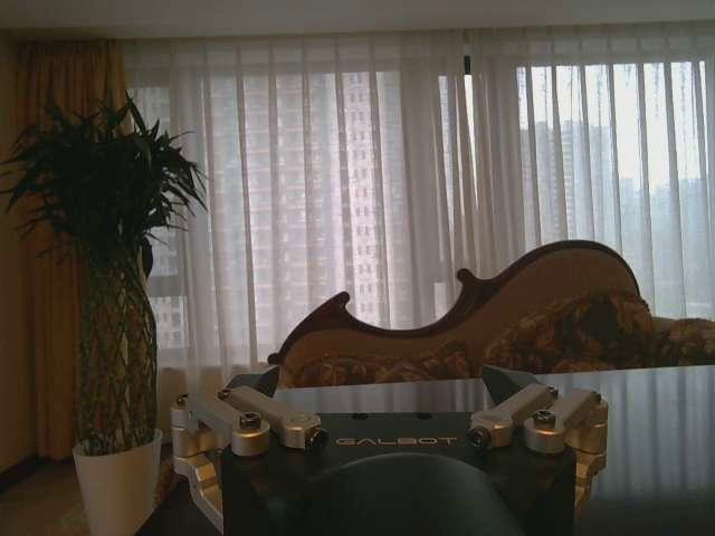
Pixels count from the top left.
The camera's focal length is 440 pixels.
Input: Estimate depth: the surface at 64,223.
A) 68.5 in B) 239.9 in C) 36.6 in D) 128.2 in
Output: A) 68.5 in
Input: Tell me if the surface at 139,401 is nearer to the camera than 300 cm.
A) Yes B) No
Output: A) Yes
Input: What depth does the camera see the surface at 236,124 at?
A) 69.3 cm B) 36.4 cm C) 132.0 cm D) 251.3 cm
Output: D) 251.3 cm
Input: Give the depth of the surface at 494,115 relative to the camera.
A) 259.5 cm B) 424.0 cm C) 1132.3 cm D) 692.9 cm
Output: A) 259.5 cm
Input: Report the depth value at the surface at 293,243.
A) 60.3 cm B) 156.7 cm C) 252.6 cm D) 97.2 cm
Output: C) 252.6 cm
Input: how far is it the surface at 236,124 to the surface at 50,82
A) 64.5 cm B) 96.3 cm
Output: B) 96.3 cm
